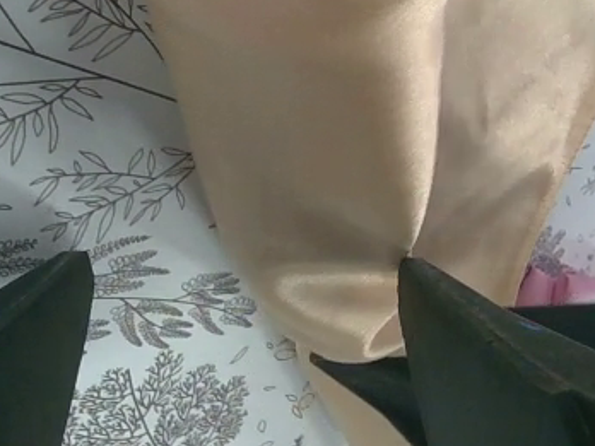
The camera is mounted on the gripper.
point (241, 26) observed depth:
0.119 metres
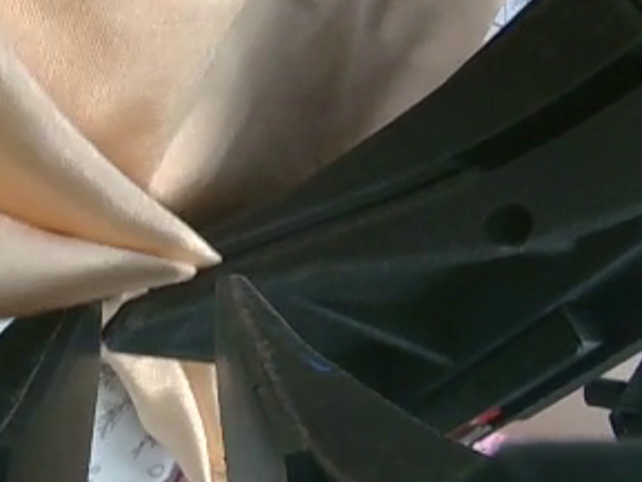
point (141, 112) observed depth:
0.168 metres
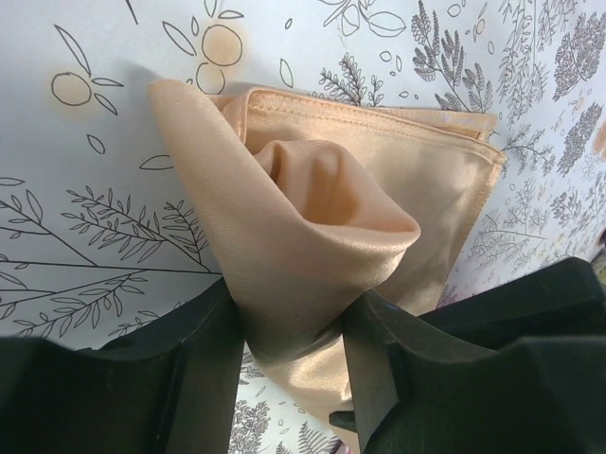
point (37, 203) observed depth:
0.097 metres
